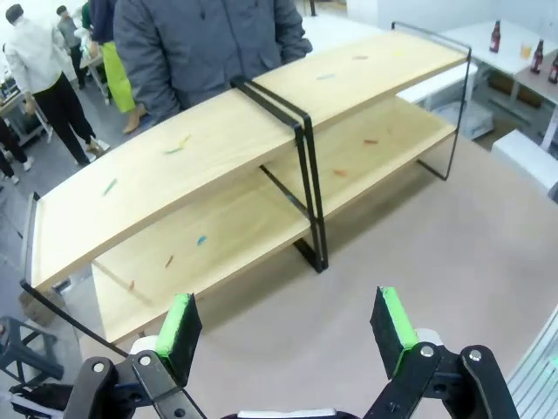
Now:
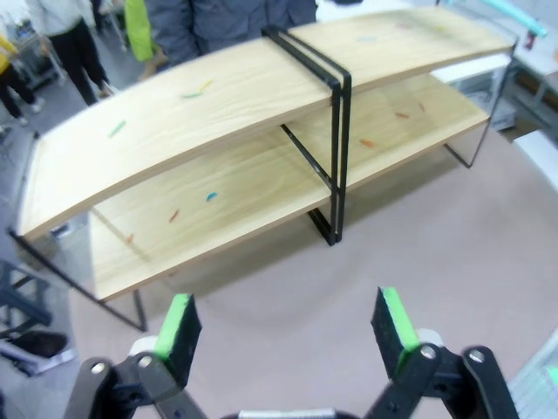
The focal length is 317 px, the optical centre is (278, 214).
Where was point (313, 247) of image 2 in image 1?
[303, 277]
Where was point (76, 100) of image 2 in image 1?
[65, 156]
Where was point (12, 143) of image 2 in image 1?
[6, 201]
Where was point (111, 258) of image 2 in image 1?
[116, 305]
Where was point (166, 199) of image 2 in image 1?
[161, 246]
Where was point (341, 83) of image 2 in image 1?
[302, 125]
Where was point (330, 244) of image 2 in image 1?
[318, 272]
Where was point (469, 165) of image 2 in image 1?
[445, 177]
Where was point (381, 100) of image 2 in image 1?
[350, 130]
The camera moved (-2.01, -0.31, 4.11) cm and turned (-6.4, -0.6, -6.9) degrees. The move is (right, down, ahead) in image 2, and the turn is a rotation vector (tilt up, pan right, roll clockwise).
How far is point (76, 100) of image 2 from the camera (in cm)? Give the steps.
Same point in image 1: (65, 156)
Lens distortion: too large to triangulate
Estimated depth ≈ 240.1 cm
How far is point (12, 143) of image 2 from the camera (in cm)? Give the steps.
Same point in image 1: (6, 201)
Lens distortion: too large to triangulate
Estimated depth ≈ 226.8 cm
